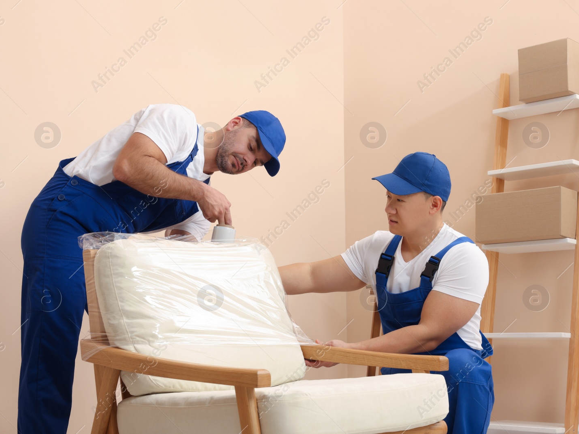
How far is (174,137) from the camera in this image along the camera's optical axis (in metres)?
1.59

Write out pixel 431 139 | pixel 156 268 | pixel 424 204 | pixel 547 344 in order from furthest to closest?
pixel 431 139, pixel 547 344, pixel 424 204, pixel 156 268

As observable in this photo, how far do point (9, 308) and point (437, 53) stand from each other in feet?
7.41

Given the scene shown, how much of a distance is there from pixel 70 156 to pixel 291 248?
1.15 metres

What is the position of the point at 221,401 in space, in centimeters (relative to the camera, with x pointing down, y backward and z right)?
(37, -112, -14)

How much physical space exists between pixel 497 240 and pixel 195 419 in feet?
5.19

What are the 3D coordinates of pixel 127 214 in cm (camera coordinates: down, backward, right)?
(-1, -162, -46)

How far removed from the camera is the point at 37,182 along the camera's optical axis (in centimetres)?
195

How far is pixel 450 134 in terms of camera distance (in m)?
2.78

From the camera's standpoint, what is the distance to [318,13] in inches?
121

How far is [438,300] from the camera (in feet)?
5.40

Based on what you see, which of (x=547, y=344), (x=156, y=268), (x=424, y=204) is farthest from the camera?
(x=547, y=344)

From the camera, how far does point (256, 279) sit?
158 cm

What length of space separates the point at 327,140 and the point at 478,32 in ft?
3.02

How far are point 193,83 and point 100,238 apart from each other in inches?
48.7

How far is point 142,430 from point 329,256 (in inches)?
72.9

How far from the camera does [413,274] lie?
178 cm

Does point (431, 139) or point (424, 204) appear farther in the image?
point (431, 139)

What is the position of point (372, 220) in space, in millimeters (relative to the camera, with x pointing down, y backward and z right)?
(17, -3014, 447)

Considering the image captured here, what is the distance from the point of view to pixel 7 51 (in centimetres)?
188

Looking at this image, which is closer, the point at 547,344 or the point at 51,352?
the point at 51,352

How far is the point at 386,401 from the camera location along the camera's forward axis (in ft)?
3.91
